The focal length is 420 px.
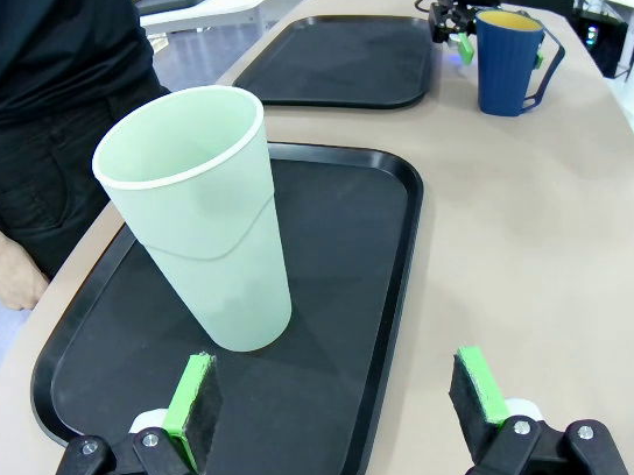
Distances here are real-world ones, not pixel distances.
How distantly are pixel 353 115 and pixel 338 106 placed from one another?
2.7cm

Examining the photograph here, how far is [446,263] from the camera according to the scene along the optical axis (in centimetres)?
32.2

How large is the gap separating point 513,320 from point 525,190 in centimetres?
15.1

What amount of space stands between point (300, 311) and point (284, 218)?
0.099m

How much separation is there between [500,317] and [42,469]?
14.22 inches

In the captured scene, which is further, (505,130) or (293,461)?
(505,130)

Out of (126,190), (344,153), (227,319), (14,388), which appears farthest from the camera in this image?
(344,153)

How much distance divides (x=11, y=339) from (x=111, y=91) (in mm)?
1490

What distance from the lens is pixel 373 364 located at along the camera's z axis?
0.877 feet

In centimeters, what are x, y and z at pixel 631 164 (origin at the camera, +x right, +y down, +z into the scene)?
(35.8, -8.6, 38.3)

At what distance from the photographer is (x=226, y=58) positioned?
9.001 feet

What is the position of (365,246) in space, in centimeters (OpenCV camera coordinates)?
(3.9, 0.7, 34.0)

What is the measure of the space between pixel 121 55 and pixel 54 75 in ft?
0.340

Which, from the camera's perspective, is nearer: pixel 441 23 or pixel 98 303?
pixel 98 303

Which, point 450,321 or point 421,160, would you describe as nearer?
point 450,321

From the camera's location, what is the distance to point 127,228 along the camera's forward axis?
14.86 inches

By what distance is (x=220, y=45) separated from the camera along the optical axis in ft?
9.730

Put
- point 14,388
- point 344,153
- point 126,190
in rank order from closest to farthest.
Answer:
point 126,190, point 14,388, point 344,153

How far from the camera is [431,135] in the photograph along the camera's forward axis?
0.443m

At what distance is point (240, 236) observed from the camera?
0.203 m

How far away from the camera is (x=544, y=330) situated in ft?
0.883

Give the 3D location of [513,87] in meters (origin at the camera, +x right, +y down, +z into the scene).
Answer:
(0.222, -0.172, 0.424)

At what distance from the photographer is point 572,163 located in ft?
1.282
